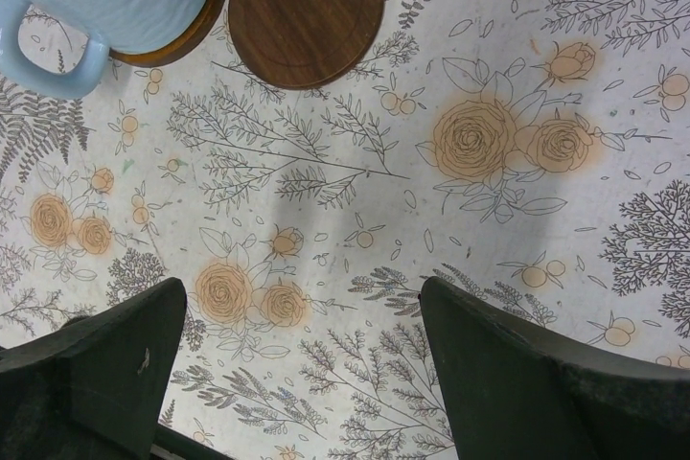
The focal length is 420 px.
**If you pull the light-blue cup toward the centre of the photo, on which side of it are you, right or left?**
Right.

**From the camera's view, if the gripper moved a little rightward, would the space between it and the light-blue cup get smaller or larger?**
Larger.

